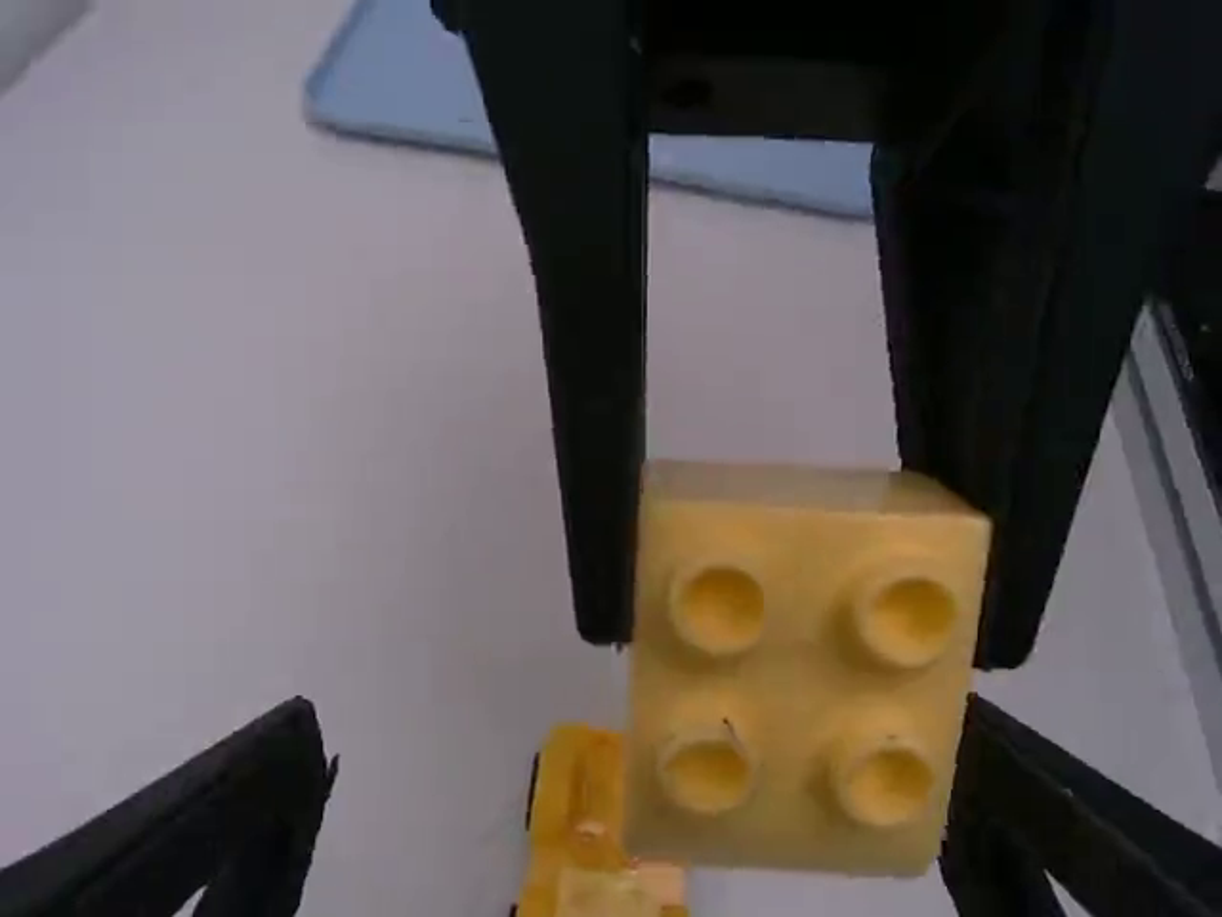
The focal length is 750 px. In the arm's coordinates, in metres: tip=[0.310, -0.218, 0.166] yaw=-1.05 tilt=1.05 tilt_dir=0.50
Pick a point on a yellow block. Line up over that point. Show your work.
Yellow block: at (800, 667)
Going straight down, the gripper lands at: (631, 736)
Gap right in the image ≈ 0.013 m
Gap up in the image ≈ -0.003 m
Image right, in the arm's axes = (cos(yaw), sin(yaw)) = (cos(-1.05), sin(-1.05)) = (0.498, -0.867)
Image up, in the arm's axes = (-sin(yaw), cos(yaw)) = (0.867, 0.498)
Move = gap right × image right + gap up × image up = 0.013 × (0.498, -0.867) + (-0.003) × (0.867, 0.498) = (0.004, -0.013) m
Goal = tip + move = (0.310, -0.218) + (0.004, -0.013) = (0.314, -0.231) m
Length of the move = √(0.004² + (-0.013)²) = 0.014 m
Lined up to begin with (within 0.02 m)? 0.014 < 0.02, so yes
